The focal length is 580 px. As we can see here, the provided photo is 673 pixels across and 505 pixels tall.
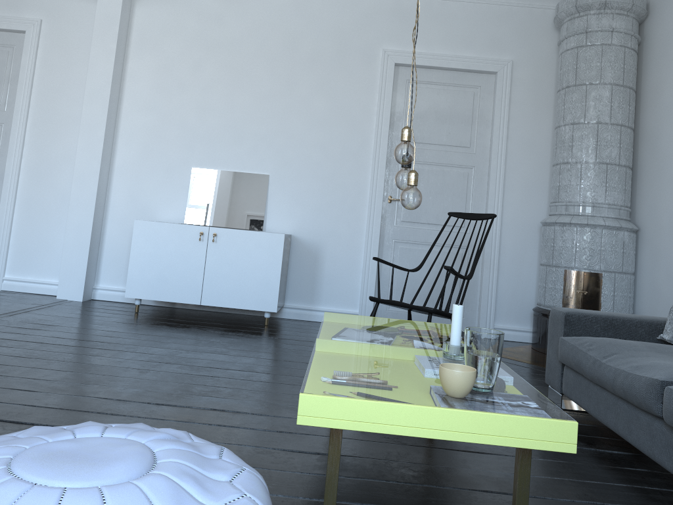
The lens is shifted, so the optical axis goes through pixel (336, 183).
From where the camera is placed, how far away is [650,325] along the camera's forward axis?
2.89 metres

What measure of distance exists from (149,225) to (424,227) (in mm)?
2342

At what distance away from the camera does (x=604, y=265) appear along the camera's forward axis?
4351 millimetres

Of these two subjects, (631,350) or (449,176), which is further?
(449,176)

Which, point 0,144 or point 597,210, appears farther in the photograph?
point 0,144

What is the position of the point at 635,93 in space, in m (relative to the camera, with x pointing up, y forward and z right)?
(0.75, 4.81, 2.49)

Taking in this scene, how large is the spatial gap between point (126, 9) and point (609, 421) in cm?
489

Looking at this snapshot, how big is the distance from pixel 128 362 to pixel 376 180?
2.73m

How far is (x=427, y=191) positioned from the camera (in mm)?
5182

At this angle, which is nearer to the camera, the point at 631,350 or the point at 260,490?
the point at 260,490

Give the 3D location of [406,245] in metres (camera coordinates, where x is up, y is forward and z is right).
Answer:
(-0.55, 5.14, 0.62)

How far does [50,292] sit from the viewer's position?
508cm

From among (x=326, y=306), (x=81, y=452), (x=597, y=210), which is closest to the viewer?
(x=81, y=452)

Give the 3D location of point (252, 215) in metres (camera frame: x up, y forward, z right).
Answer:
(-0.28, 5.10, -0.74)

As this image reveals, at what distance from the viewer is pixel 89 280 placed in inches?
196

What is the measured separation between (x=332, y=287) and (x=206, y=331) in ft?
4.36

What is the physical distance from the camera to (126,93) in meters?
5.26

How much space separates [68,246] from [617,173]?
4.53m

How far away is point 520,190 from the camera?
5.11 m

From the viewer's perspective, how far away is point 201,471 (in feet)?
2.95

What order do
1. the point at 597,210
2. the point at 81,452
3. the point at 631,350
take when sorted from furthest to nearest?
the point at 597,210 → the point at 631,350 → the point at 81,452

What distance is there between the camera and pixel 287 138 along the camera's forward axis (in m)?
5.20

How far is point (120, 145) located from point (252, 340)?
237 centimetres
